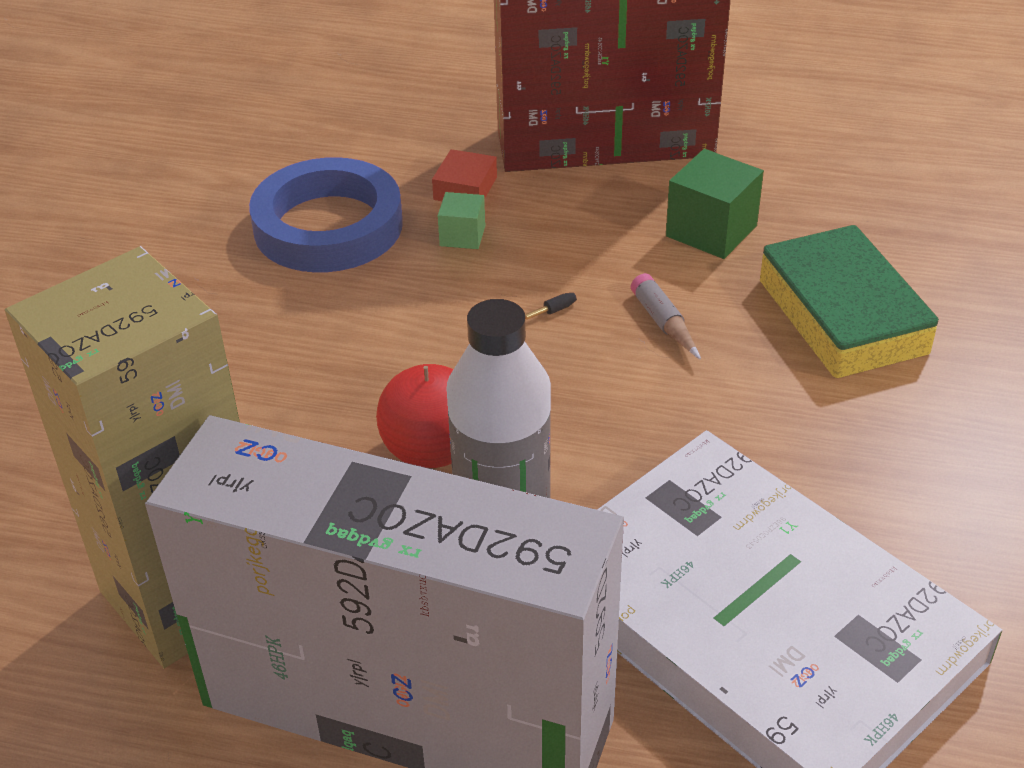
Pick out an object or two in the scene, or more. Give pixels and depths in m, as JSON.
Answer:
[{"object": "marker", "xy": [663, 311], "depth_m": 0.945}, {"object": "box", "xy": [123, 415], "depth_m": 0.645}]

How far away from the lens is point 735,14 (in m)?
1.270

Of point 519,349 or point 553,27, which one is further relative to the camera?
point 553,27

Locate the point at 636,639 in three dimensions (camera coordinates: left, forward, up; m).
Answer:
(-0.065, 0.741, -0.133)

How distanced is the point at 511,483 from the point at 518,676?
162mm

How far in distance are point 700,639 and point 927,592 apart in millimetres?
126

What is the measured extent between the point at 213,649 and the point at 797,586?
0.304 meters

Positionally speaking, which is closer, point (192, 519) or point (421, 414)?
point (192, 519)

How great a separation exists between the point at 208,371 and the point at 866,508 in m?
0.396

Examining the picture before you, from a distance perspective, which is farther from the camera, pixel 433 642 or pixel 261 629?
pixel 261 629

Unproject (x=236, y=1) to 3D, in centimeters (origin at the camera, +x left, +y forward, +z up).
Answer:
(25.3, 130.6, 35.1)

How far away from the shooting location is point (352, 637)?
2.131 ft

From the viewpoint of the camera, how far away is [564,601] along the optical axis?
0.589 meters

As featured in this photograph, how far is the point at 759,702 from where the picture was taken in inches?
27.61

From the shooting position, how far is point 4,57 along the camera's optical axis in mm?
1238

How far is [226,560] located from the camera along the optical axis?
0.643 meters

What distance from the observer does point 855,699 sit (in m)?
0.702

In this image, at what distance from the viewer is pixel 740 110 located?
1153mm
